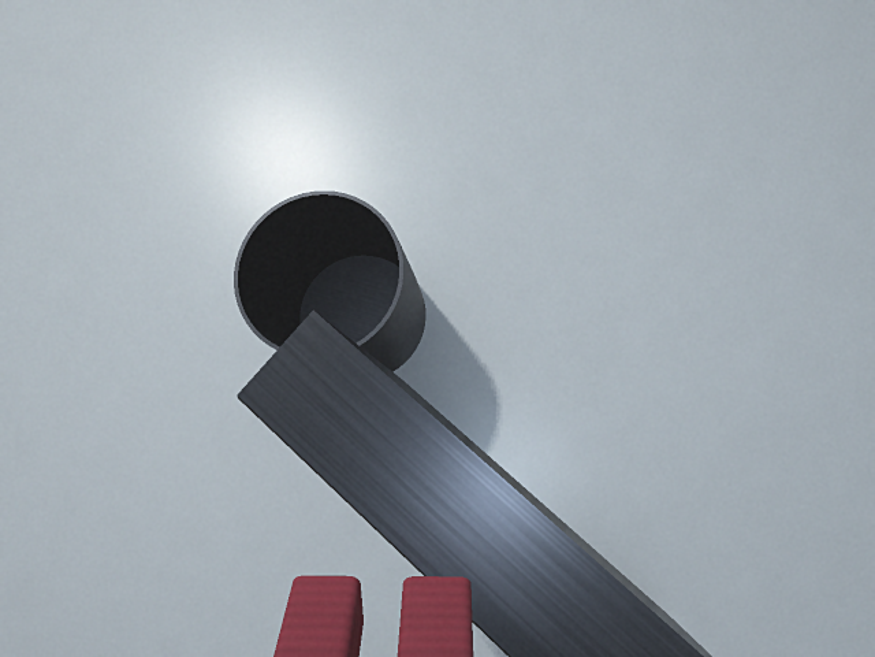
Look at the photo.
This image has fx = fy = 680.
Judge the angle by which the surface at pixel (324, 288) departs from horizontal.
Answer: 0°.
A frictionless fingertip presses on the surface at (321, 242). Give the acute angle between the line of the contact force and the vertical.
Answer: 89°.
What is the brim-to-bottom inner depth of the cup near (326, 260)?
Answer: 65 millimetres.
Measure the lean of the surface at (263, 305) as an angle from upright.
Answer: 0°.
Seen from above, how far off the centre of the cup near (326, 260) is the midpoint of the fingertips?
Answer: 90 millimetres.
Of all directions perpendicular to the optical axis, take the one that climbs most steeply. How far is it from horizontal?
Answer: 12°.
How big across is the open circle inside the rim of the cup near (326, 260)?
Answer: 53 millimetres.
